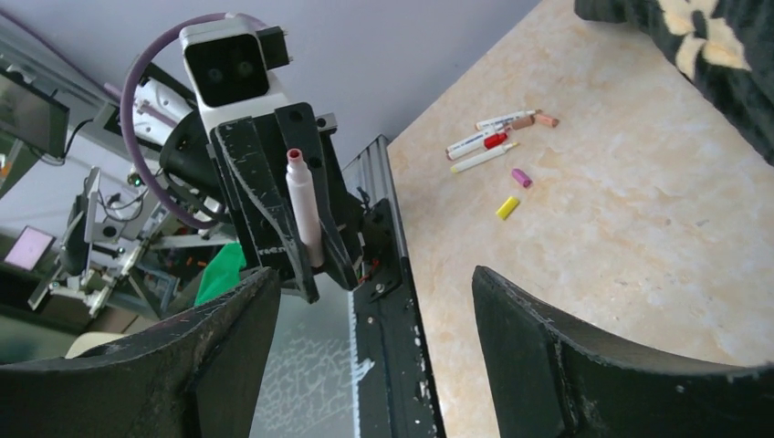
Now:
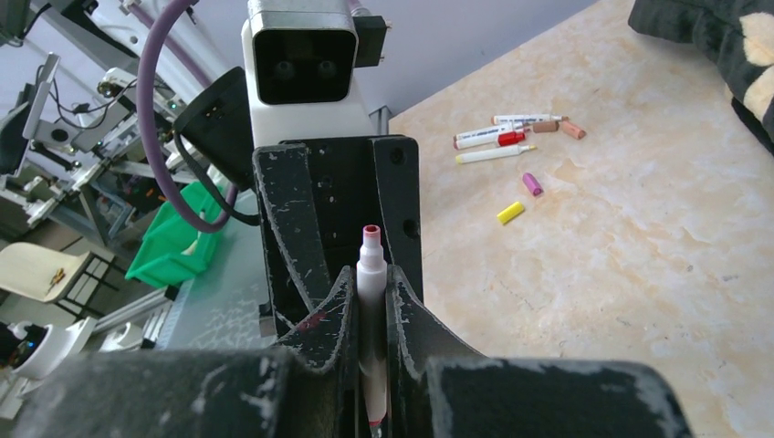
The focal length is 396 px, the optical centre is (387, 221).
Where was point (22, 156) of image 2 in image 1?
[87, 259]
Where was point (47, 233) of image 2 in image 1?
[107, 319]
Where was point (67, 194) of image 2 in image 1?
[118, 280]
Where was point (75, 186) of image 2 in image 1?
[123, 271]
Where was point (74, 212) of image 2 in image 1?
[127, 294]
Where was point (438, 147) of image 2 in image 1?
[434, 162]
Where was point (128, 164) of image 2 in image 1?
[164, 239]
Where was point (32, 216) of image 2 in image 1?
[92, 307]
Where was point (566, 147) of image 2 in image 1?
[544, 137]
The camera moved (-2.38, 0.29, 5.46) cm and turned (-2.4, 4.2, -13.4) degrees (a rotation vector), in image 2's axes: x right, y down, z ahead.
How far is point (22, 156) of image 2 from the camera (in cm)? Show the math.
In image 1: (87, 259)
Lens distortion: small
Without the rotation = (87, 259) rotated by (2.4, -4.2, 13.4) degrees = (40, 166)
Shift in x = 40 - 22 = 18 px
Pixels from centre = 40 - 387 = -347 px
Depth = (focal length · move right - pixels from centre · move ahead) / shift = (396 · (-2.38) - (-347) · 5.46) / 18 = (-942.48 - (-1894.62)) / 18 = 952.14 / 18 = 52.9 cm
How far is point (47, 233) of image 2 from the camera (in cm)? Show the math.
In image 1: (107, 319)
Lens distortion: small
Without the rotation = (107, 319) rotated by (2.4, -4.2, 13.4) degrees = (49, 233)
Shift in x = 49 - 47 = 2 px, too small to triangulate
Depth ≈ 378.9 cm
